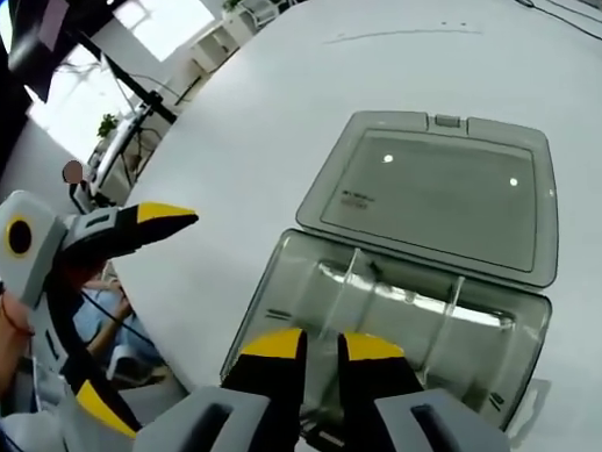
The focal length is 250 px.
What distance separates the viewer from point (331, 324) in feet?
0.524

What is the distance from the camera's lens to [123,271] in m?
0.392

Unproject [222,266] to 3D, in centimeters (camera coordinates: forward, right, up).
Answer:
(24.2, -8.1, -4.2)

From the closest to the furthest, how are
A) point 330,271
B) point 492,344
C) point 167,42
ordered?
point 492,344 < point 330,271 < point 167,42

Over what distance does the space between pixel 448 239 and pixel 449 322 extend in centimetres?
5.2

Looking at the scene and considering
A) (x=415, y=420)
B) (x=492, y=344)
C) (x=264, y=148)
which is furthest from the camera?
(x=264, y=148)

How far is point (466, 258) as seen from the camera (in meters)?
0.106

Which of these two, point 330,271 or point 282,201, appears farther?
point 282,201

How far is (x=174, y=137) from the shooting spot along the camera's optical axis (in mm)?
536

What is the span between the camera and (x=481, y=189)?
0.401 feet

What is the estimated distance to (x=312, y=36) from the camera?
42.3cm

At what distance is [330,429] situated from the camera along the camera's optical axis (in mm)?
113

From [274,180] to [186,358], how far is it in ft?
0.712

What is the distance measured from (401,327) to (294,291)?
78 mm

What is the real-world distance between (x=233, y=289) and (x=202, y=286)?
1.91 inches

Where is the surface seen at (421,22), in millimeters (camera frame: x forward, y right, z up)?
(272, 194, 348)

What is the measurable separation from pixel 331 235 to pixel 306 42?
0.480 m

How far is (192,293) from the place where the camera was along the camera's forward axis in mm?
251

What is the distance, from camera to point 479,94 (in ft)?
0.558

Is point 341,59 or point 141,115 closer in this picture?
point 341,59

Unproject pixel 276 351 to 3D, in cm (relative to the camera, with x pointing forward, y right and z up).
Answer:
(8.7, -1.1, -4.9)

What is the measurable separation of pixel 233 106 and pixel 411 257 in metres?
0.430

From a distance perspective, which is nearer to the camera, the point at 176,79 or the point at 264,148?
the point at 264,148
